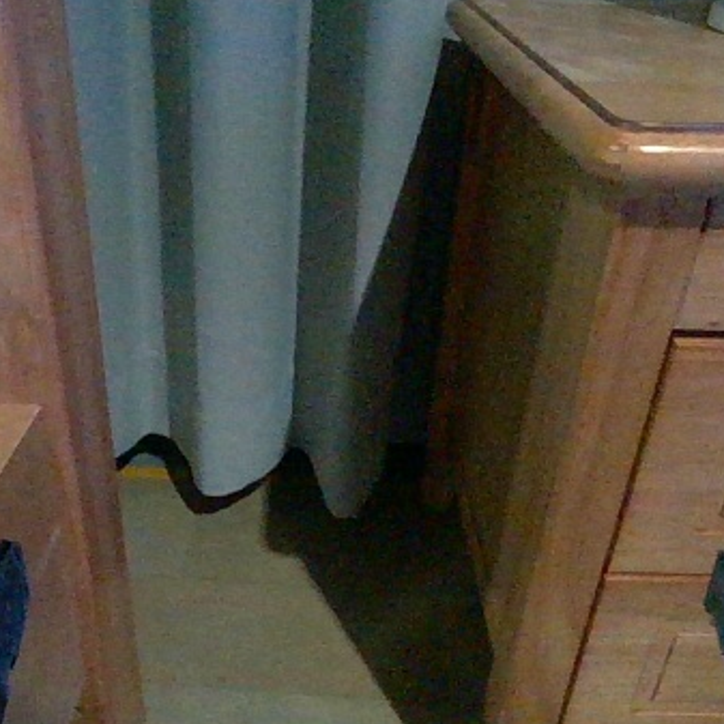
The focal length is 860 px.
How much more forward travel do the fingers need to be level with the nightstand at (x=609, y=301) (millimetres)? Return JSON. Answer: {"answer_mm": 258}
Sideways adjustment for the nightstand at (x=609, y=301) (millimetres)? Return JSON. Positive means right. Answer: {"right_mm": 128}
